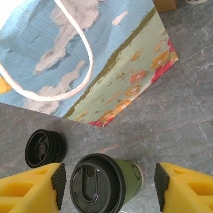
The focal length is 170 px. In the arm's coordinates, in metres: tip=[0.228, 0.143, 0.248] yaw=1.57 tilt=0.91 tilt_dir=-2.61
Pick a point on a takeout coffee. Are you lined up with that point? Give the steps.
Takeout coffee: at (99, 188)
Going straight down, the gripper lands at: (189, 161)
Gap right in the image ≈ -0.093 m
Gap up in the image ≈ -0.032 m
Image right, in the arm's axes = (cos(yaw), sin(yaw)) = (cos(1.57), sin(1.57)) = (0.001, 1.000)
Image up, in the arm's axes = (-sin(yaw), cos(yaw)) = (-1.000, 0.001)
Move = gap right × image right + gap up × image up = -0.093 × (0.001, 1.000) + (-0.032) × (-1.000, 0.001) = (0.032, -0.093) m
Goal = tip + move = (0.228, 0.143) + (0.032, -0.093) = (0.260, 0.050) m
Length of the move = √(0.032² + (-0.093)²) = 0.098 m
Lined up (within 0.02 m)? 0.098 ≥ 0.02, so no
